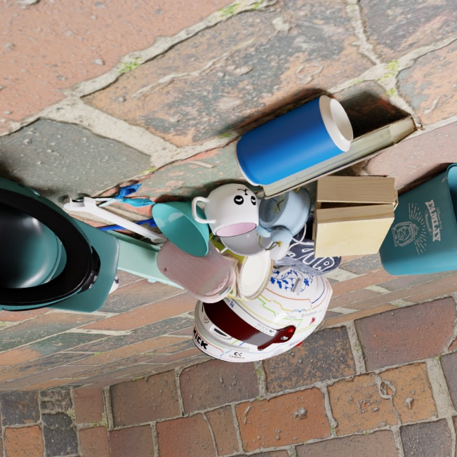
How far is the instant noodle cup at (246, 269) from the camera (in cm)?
123.8
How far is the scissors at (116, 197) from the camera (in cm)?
101.6
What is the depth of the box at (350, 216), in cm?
112.7
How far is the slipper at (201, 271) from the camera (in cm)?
115.0
